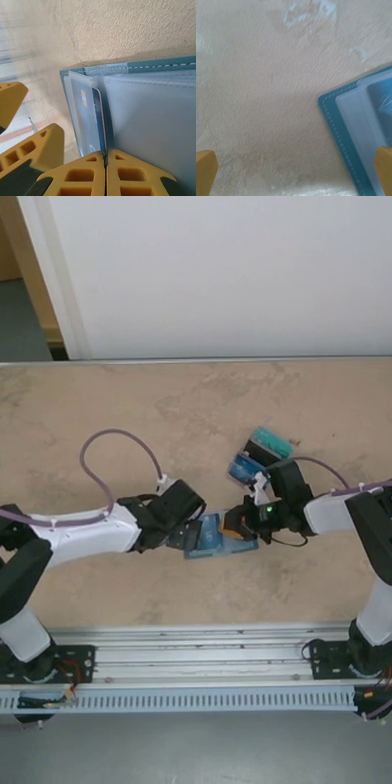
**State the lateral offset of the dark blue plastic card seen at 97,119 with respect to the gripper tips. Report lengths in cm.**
left by 0.6 centimeters

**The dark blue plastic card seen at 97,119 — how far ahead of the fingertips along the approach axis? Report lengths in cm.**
1.2 centimeters

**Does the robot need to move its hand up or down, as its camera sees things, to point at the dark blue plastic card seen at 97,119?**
up

